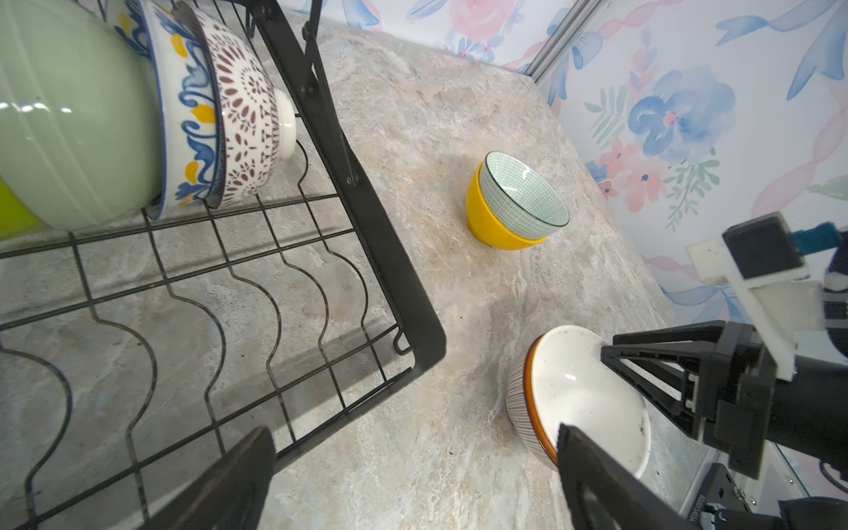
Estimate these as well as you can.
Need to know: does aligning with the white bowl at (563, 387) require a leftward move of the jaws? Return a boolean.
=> False
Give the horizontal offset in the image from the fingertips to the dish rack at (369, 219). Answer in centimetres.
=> Left by 3.9 centimetres
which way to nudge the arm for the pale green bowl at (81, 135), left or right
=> Left
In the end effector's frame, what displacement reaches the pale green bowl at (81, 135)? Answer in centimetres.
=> Left by 14.7 centimetres, up by 7.9 centimetres and forward by 7.8 centimetres
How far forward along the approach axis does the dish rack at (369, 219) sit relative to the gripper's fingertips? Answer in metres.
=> 0.167 metres
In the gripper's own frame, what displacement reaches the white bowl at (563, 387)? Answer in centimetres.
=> Right by 13.4 centimetres, down by 12.4 centimetres and forward by 13.4 centimetres
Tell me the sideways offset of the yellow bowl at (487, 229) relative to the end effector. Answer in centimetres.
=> Right by 7.4 centimetres
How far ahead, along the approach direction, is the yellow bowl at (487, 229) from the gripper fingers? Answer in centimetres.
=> 23.9 centimetres
